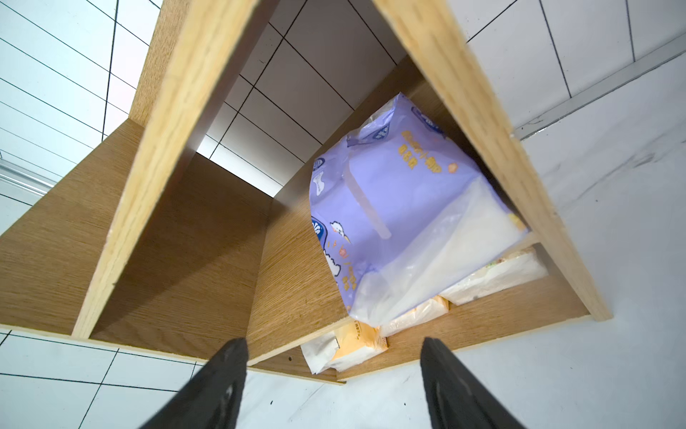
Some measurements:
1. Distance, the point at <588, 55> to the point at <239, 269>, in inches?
Roughly 19.6 inches.
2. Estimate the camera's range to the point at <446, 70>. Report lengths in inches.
Roughly 2.6 inches.
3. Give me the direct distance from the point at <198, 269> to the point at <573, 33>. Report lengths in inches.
Roughly 20.0 inches.
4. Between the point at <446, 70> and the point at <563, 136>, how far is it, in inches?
Roughly 13.4 inches.
